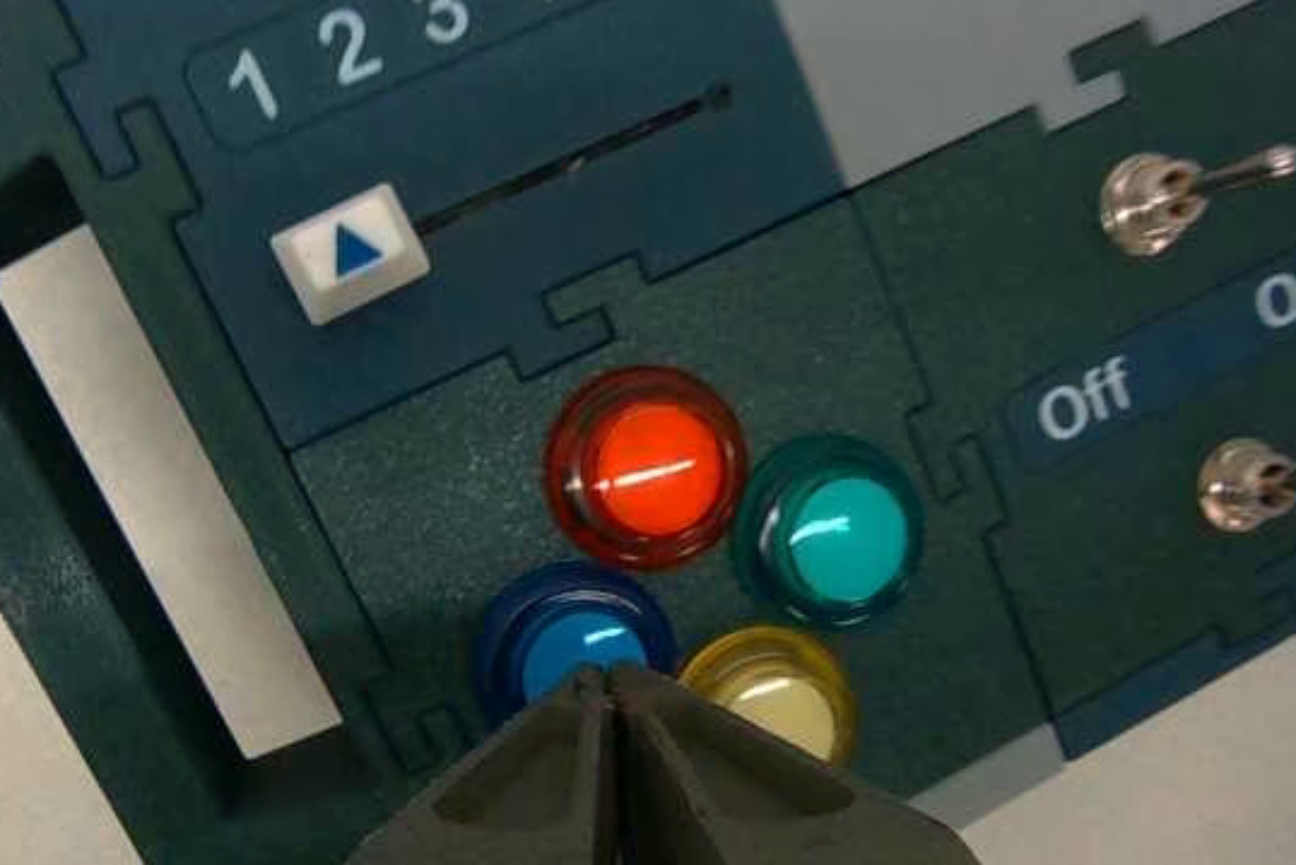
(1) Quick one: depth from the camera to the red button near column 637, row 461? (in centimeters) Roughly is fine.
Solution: Depth: 16 cm.
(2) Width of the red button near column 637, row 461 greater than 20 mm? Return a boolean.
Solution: true
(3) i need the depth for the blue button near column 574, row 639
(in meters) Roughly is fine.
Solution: 0.16 m or so.
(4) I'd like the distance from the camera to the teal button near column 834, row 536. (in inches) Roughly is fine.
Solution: Somewhere near 7 in.
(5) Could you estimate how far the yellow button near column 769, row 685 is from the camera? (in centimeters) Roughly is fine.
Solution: It's roughly 17 cm from the lens.
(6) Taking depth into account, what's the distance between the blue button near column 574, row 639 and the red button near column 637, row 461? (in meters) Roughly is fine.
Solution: I get 0.03 m.
